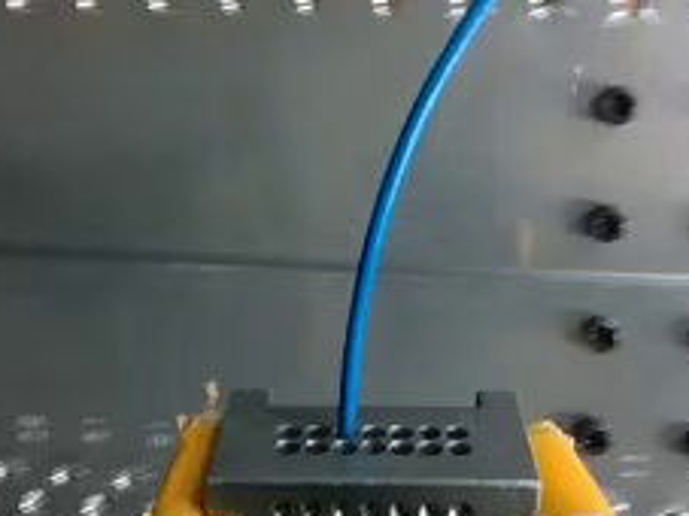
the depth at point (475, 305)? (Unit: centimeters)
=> 25.1
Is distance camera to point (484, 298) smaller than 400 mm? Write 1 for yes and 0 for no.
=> 1
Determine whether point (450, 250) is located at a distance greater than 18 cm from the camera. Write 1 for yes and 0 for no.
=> 1
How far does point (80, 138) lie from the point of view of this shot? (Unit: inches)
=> 10.2
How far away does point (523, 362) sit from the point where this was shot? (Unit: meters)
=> 0.252
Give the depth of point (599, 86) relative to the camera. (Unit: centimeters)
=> 23.6
